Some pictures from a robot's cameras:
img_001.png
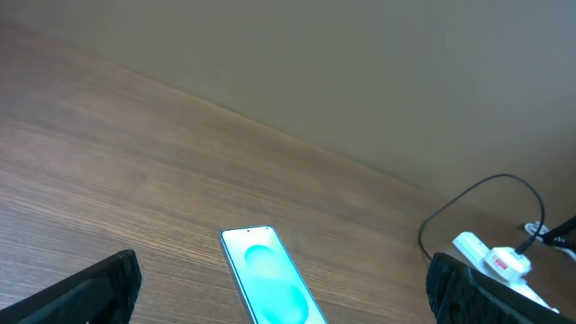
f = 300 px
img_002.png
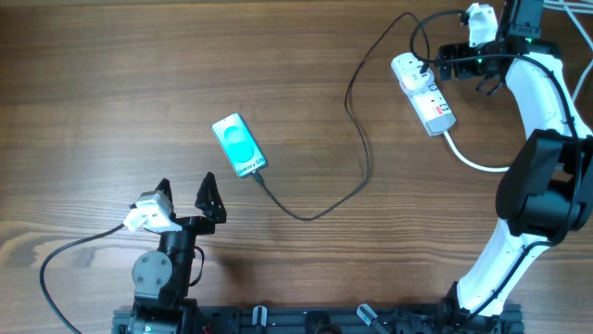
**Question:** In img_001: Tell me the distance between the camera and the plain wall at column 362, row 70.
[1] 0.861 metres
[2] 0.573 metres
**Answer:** [2] 0.573 metres

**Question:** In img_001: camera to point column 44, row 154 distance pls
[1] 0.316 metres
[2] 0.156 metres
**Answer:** [1] 0.316 metres

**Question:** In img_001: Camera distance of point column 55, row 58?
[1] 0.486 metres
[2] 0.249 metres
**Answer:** [1] 0.486 metres

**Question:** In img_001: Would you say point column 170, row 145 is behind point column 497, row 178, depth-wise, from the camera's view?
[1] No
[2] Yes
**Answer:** [1] No

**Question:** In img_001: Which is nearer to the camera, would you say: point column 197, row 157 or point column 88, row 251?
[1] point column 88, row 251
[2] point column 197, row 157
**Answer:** [1] point column 88, row 251

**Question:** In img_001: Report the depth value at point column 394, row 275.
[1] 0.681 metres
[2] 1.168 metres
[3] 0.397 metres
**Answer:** [3] 0.397 metres

